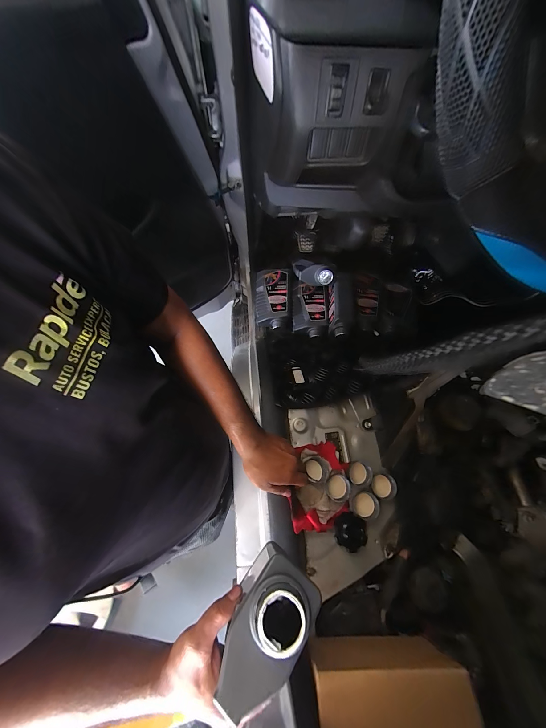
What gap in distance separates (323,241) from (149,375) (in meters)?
0.821

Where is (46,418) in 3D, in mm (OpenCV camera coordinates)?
(-160, 39, 175)

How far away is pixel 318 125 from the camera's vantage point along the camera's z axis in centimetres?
31.9

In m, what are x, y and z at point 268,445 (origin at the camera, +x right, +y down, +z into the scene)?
(-0.008, 0.145, 0.437)

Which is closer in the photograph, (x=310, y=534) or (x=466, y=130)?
(x=466, y=130)

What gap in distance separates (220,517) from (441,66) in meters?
0.621

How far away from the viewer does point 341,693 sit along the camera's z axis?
313mm

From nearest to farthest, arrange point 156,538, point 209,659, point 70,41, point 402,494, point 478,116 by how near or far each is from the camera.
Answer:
point 478,116 < point 209,659 < point 156,538 < point 70,41 < point 402,494

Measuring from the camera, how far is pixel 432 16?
9.76 inches

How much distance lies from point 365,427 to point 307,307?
426 mm

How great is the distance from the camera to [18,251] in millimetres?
167

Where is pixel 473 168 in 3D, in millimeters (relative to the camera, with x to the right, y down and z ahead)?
(136, -132, 174)

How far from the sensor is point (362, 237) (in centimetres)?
76.7

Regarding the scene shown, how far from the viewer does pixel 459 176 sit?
0.602 ft

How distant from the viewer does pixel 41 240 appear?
0.580 feet

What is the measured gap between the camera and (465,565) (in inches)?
20.56

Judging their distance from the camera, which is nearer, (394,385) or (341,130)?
(341,130)

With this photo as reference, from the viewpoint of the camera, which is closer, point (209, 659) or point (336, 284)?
point (209, 659)

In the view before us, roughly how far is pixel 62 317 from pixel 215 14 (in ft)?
1.709

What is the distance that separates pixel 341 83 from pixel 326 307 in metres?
0.562

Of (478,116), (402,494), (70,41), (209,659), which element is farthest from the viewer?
(402,494)

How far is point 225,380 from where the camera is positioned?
0.422 meters

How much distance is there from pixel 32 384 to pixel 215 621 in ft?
0.971
